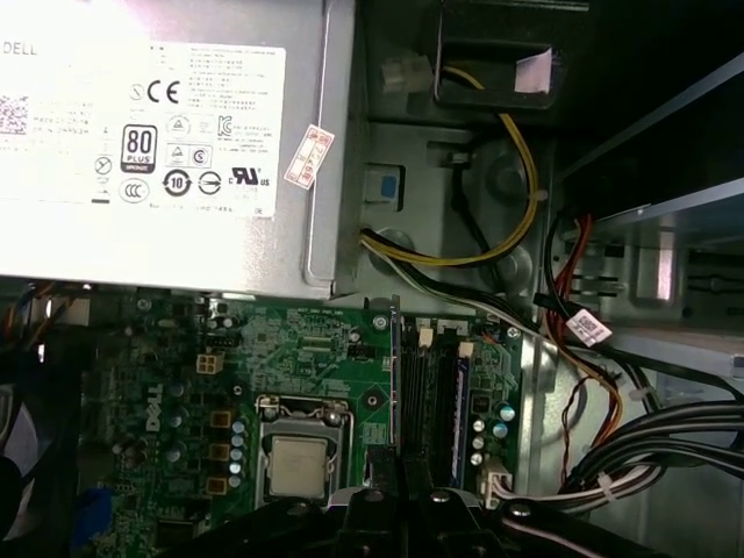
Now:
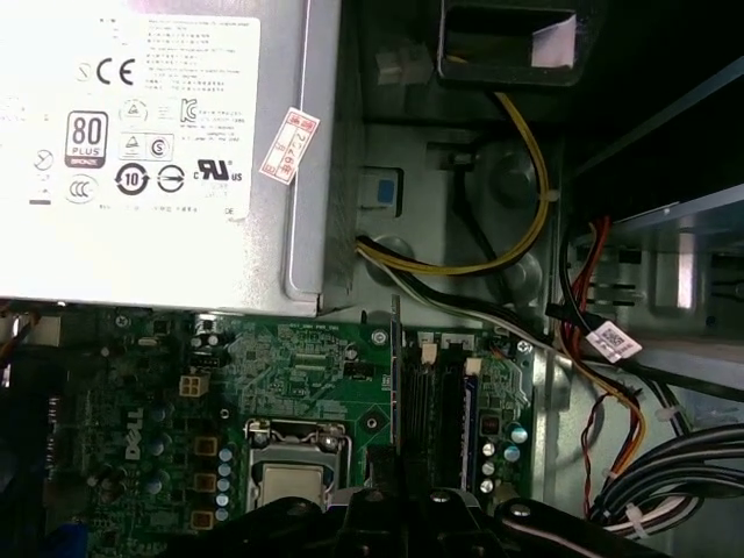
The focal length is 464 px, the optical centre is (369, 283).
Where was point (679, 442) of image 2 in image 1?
[648, 418]
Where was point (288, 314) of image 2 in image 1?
[307, 297]
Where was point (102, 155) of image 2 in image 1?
[152, 162]
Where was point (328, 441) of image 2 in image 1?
[332, 416]
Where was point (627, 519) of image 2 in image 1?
[598, 485]
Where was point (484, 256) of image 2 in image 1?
[478, 248]
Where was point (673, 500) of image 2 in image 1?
[640, 469]
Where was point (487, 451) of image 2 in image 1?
[478, 427]
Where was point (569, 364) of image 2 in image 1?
[554, 349]
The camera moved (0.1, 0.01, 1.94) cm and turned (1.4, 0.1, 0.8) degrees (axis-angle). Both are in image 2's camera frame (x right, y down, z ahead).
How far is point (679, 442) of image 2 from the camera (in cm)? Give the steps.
Same point in image 1: (648, 418)
Lens distortion: small
With the camera's turn undone = (648, 418) rotated by (-1.4, -0.1, -0.8) degrees = (651, 426)
Shift in x = 651 - 679 = -28 px
Pixels from centre = 651 - 369 = 282 px
Depth = (focal length · move right - pixels from centre · move ahead) / shift = (464 · 0.1 - 282 · 1.94) / (-28) = (46.4 - 547.08) / (-28) = -500.68 / (-28) = 17.9 cm
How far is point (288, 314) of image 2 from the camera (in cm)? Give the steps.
Same point in image 1: (307, 297)
Lens distortion: small
With the camera's turn undone = (307, 297) rotated by (-1.4, -0.1, -0.8) degrees = (306, 309)
Shift in x = 306 - 288 = 18 px
Pixels from centre = 306 - 369 = -63 px
Depth = (focal length · move right - pixels from centre · move ahead) / shift = (464 · 0.1 - (-63) · 1.94) / 18 = (46.4 - (-122.22)) / 18 = 168.62 / 18 = 9.4 cm
